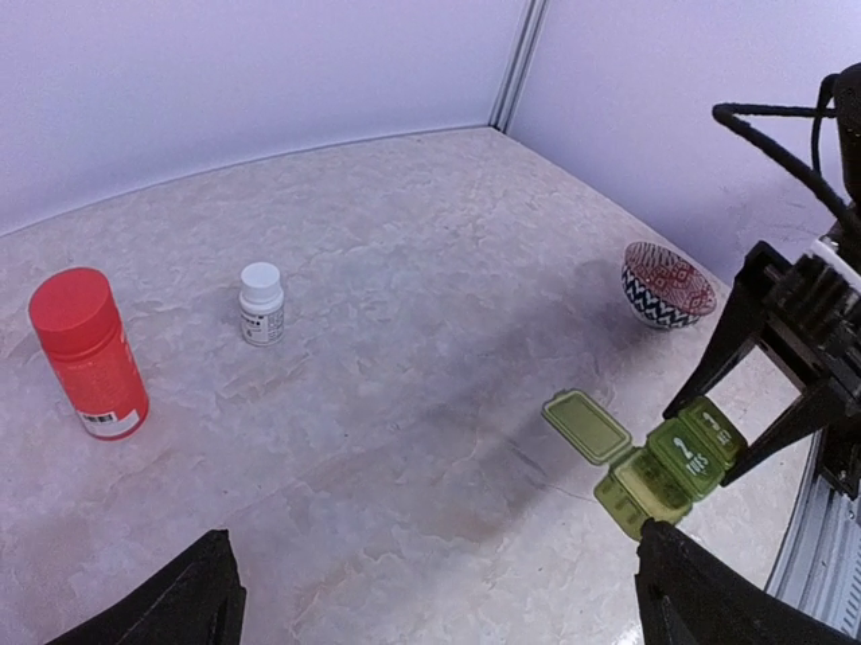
Okay, so there's the small bottle at [261, 296]. Is the red cylindrical bottle at [73, 308] farther from the camera than that, or closer?
Answer: closer
Direction check: does moving the red cylindrical bottle at [73, 308] to the small bottle at [261, 296] mean going left or right in the image?
Answer: right
